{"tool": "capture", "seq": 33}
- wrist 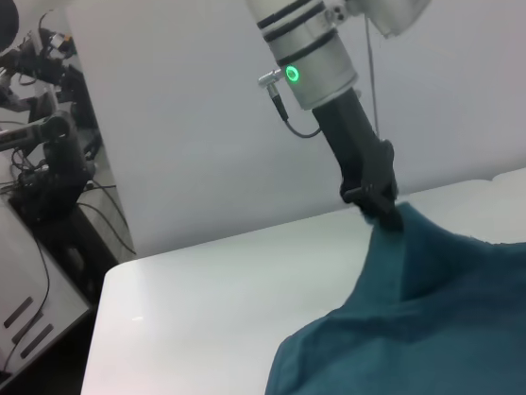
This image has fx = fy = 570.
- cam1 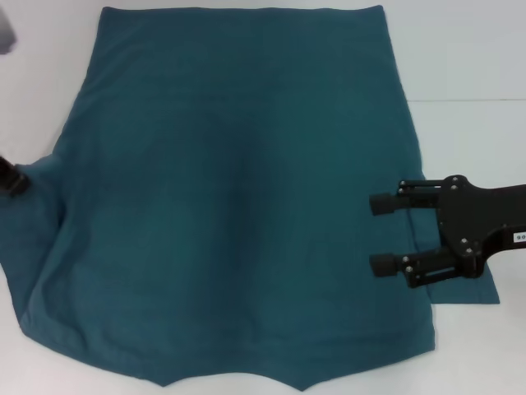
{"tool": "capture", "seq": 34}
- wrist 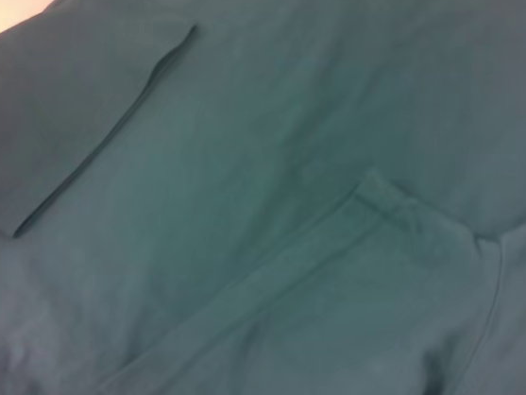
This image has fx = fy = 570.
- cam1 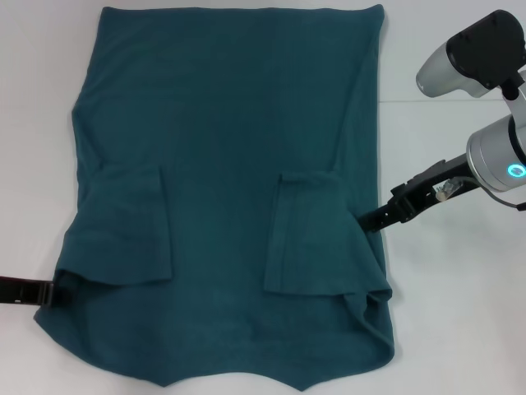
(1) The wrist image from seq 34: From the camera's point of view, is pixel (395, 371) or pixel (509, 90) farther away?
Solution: Pixel (509, 90).
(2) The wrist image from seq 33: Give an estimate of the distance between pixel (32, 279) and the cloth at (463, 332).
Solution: 57.9 inches.
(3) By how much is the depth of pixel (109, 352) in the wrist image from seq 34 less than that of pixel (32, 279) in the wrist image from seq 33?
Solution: 55.6 inches.
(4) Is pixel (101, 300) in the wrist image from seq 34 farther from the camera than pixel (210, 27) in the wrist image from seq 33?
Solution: No.
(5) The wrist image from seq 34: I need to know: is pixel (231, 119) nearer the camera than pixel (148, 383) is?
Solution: No.
